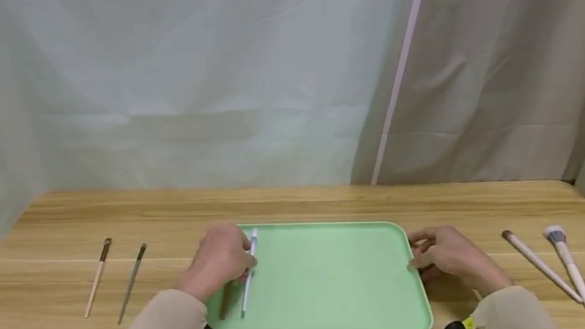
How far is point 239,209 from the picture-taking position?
75.1cm

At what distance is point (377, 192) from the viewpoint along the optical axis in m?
0.784

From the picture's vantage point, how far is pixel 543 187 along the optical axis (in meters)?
0.788

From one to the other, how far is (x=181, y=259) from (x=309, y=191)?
0.274 meters

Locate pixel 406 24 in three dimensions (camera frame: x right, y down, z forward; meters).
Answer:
(0.159, -0.216, 0.602)

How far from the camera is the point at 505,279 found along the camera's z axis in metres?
0.497

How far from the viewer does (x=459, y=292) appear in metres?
0.594

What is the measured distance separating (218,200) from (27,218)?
1.106ft

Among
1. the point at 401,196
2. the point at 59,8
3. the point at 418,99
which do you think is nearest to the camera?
the point at 59,8

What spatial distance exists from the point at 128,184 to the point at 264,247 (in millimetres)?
322

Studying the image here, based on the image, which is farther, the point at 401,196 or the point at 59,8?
the point at 401,196

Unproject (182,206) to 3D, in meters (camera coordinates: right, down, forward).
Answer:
(-0.198, 0.084, 0.758)

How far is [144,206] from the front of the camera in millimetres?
756

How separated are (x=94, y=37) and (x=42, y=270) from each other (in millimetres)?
396

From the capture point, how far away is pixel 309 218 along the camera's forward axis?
2.310 ft

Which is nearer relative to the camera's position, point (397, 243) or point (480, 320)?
point (480, 320)

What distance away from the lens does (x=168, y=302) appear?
1.416 feet

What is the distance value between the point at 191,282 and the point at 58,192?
47.0cm

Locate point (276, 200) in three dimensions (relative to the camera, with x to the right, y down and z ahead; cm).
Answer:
(-2.9, 7.4, 77.5)

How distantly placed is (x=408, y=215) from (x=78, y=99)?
1.903ft

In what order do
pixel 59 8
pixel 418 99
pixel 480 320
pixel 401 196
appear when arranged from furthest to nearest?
pixel 401 196 → pixel 418 99 → pixel 59 8 → pixel 480 320

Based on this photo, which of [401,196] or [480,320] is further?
[401,196]

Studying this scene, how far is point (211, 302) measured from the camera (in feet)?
1.895
